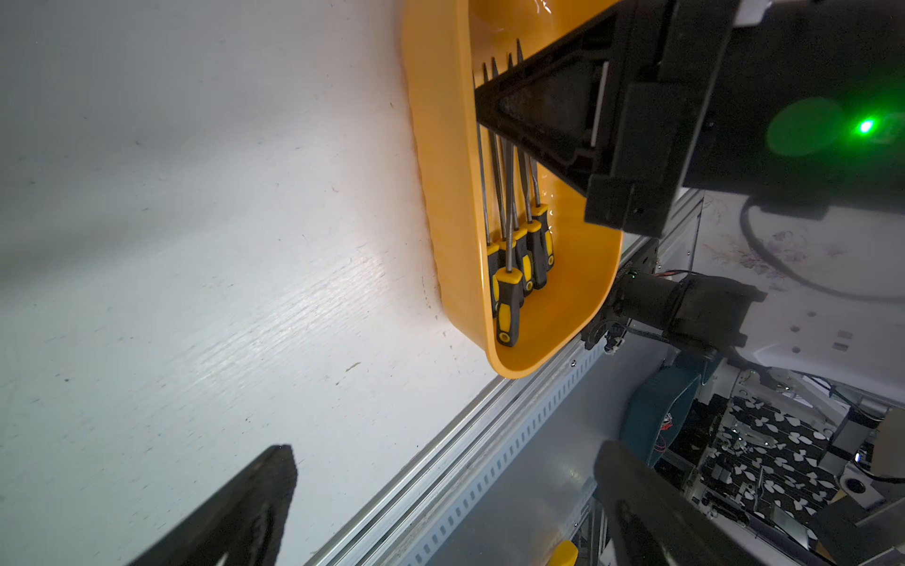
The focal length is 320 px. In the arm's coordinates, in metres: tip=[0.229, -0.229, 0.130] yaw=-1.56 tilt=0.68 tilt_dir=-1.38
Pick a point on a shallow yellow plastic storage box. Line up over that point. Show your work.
Shallow yellow plastic storage box: at (454, 32)
Spot straight below the gripper: (316, 311)
Offset right in the image ≈ 0.055 m
Offset up in the image ≈ 0.123 m
Image right, in the arm's axes = (cos(yaw), sin(yaw)) = (cos(-1.56), sin(-1.56)) = (0.011, -1.000)
Image up, in the arm's axes = (-sin(yaw), cos(yaw)) = (1.000, 0.011)
Move = offset right × image right + offset up × image up = 0.055 × (0.011, -1.000) + 0.123 × (1.000, 0.011) = (0.124, -0.054) m
Target = tip + move = (0.229, -0.229) + (0.124, -0.054) = (0.353, -0.283) m
Distance to move = √(0.124² + (-0.054)²) = 0.135 m
Lined up already (within 0.02 m)? 0.135 ≥ 0.02, so no
